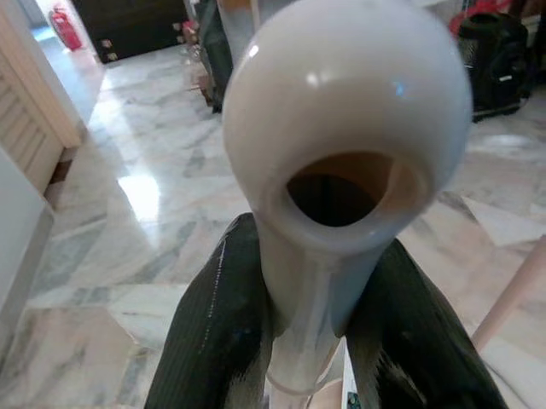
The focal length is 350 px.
farther from viewpoint the surface at x=328, y=338 vs the surface at x=531, y=310 ... surface at x=531, y=310
the surface at x=531, y=310–the surface at x=463, y=80 distance (millimetres) ... 1063
range to the surface at x=129, y=385 (millimetres) ... 872
measured depth of the surface at x=304, y=395 (millimetres) ... 114
